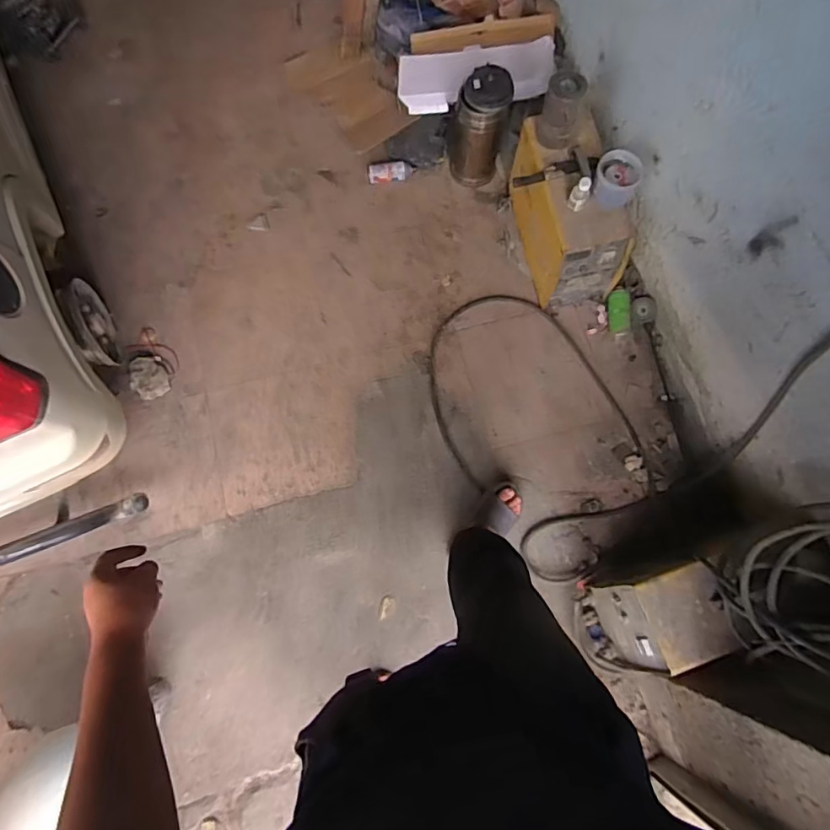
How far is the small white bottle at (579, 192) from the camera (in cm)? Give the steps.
Endpoints: (588, 176), (571, 210)
Actual span ~ 10.0 cm
Span in the image = sqrt((588 - 571)**2 + (210 - 176)**2) = 38 px
Focal length ~ 530 px
Distance = focal length * actual span / span in the image = 530 * 10.0 / 38 = 139.5 cm
